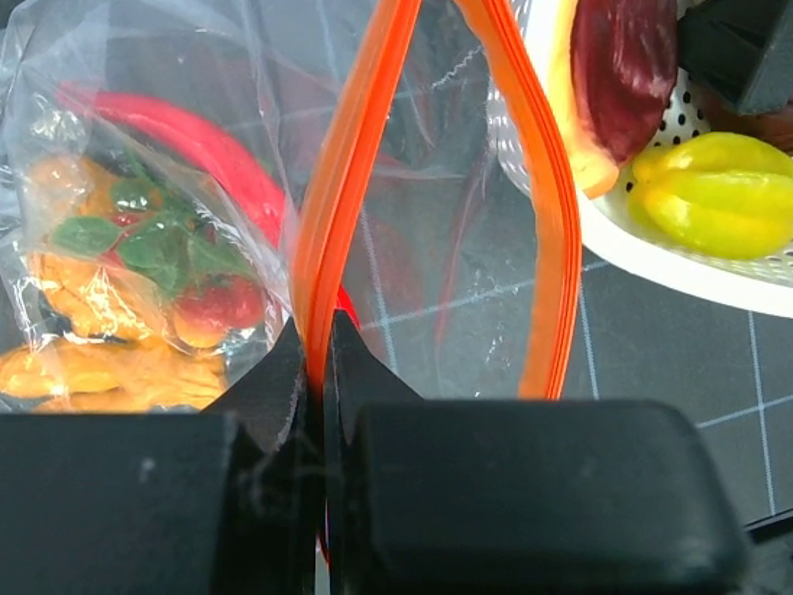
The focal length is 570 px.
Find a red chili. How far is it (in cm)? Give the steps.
Location: (170, 125)
Edge pixels: (104, 91), (282, 209)
Size in the image = √((282 - 104)² + (209 - 91)²) = 214 px
Real size ≈ 9.3 cm
Distance = focal length × real size / size in the image = 570 × 9.3 / 214 = 24.8 cm
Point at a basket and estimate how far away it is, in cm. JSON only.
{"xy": [753, 284], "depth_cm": 21.5}
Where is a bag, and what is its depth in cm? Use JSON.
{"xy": [132, 154], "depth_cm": 24.8}
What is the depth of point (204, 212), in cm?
25.2
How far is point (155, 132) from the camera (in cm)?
25.0
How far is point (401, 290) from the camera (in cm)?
28.3
